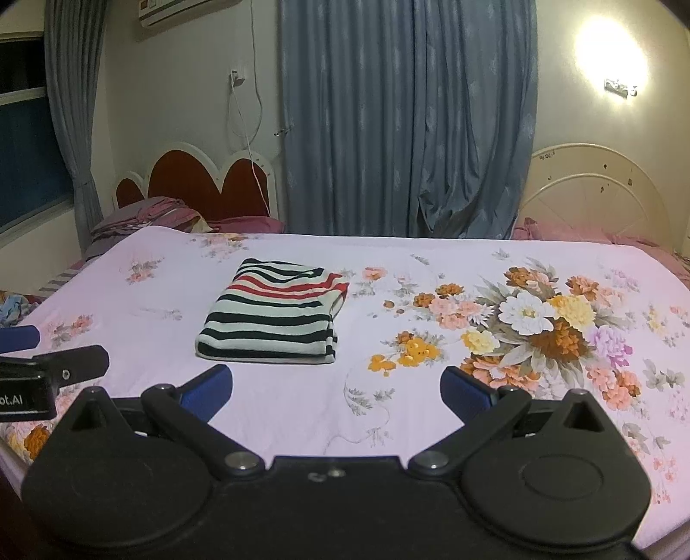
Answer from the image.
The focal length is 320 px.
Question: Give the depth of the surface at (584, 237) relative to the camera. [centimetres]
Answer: 170.9 cm.

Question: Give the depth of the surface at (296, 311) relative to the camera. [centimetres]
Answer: 52.0 cm.

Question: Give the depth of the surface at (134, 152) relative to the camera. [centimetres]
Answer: 194.6 cm.

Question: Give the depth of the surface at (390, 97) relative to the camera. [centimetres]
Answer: 154.8 cm.

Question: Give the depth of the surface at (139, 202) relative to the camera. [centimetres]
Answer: 169.5 cm.

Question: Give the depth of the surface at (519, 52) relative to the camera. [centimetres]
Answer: 122.9 cm.

